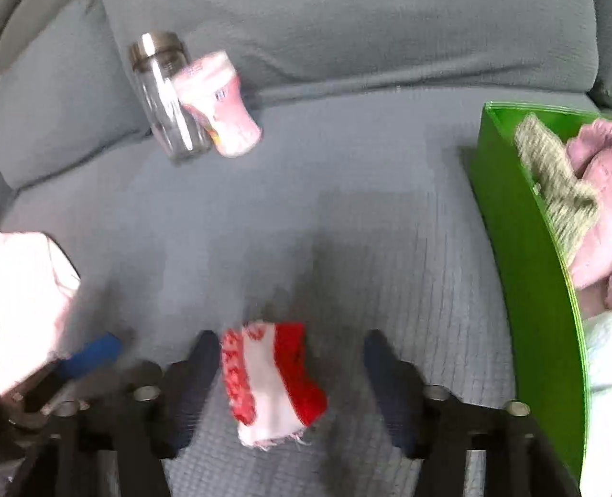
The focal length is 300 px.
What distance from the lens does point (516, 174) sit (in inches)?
4.78

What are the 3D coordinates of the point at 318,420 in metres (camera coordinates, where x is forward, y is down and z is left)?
(0.153, 0.101, -0.008)

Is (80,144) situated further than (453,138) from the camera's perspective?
Yes

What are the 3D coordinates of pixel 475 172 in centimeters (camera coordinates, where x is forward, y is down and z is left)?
(18.9, -5.7, -12.6)

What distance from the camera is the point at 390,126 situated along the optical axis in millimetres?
262

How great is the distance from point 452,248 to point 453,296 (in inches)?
1.34

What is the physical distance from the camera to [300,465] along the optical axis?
0.141 meters

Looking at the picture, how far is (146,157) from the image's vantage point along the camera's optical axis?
384 mm

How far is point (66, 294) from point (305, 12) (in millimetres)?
443

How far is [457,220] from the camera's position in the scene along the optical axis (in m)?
0.192

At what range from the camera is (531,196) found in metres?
0.108

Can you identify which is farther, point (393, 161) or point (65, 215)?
point (65, 215)

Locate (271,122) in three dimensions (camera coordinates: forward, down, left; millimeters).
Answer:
(322, -147, 39)

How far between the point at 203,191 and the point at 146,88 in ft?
0.520

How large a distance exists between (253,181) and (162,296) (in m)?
0.136

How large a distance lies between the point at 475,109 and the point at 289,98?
21.8 cm

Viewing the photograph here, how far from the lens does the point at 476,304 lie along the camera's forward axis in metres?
0.161

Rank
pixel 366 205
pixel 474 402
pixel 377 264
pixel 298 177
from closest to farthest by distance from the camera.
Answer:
pixel 474 402 → pixel 377 264 → pixel 366 205 → pixel 298 177

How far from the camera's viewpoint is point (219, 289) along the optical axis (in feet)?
0.729

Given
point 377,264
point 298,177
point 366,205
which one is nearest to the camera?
point 377,264

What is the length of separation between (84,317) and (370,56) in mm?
428

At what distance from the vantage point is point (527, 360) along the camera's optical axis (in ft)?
0.383

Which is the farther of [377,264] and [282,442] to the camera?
[377,264]
